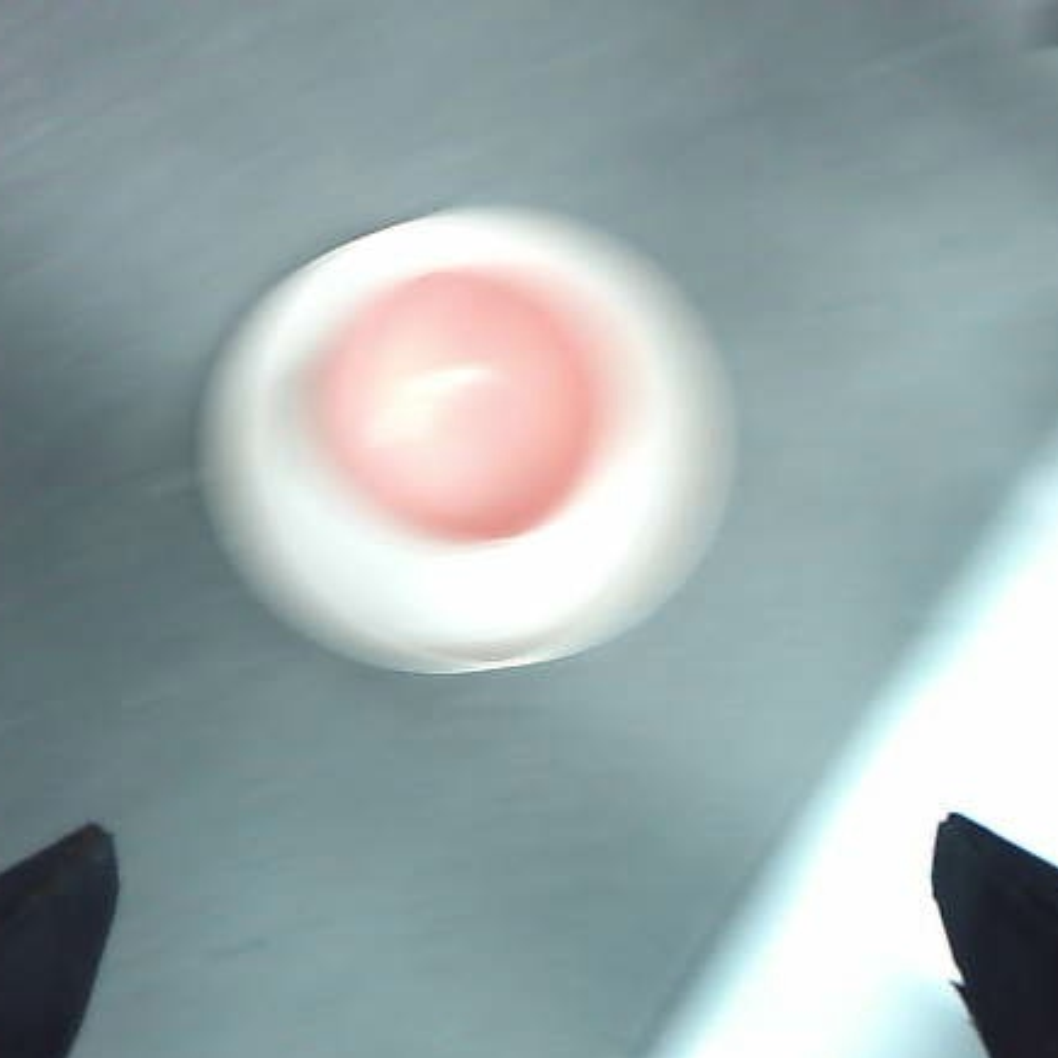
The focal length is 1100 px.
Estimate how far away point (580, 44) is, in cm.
54.3
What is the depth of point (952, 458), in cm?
51.7
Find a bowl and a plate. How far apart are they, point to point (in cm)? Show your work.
Bowl: pixel (458, 402), depth: about 48.2 cm
Plate: pixel (633, 521), depth: about 47.5 cm
Difference across the image: about 9.2 cm
Depth difference = 48.2 - 47.5 = 0.7 cm
Distance = sqrt(difference across the image^2 + depth difference^2) = sqrt(9.2^2 + 0.7^2) = 9.2 cm
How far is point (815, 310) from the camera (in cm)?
52.7
